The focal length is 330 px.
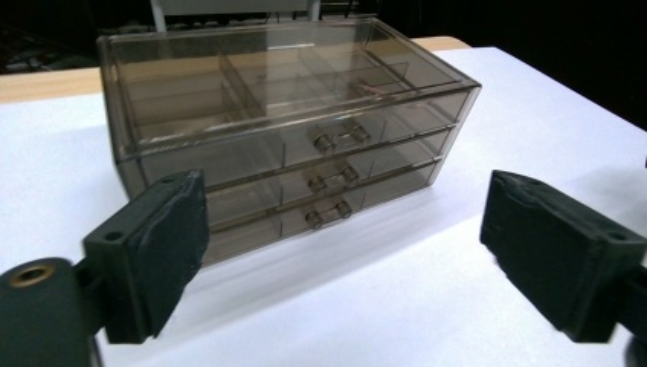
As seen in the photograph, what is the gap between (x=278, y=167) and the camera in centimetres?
19.5

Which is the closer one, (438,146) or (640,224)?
(438,146)

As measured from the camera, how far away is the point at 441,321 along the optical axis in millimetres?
219

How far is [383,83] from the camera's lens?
1.007ft

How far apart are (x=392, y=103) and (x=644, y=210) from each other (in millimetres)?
314

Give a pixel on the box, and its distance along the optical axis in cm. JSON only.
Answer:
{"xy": [283, 121], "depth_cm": 17.6}

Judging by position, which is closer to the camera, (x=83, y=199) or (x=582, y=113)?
(x=83, y=199)

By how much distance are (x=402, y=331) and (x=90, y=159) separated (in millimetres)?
280

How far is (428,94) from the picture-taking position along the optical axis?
0.214 metres

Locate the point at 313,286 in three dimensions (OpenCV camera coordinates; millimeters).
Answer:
(-7, 69, 224)

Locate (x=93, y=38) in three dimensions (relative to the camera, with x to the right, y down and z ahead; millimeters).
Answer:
(-905, -570, 1294)

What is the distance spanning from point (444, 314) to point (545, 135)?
29.9 cm

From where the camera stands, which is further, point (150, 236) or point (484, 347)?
point (484, 347)

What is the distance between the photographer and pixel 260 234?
0.749 ft

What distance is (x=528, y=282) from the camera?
3.19 inches

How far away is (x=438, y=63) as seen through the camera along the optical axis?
254mm

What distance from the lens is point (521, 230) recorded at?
0.270ft

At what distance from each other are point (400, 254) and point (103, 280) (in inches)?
8.54
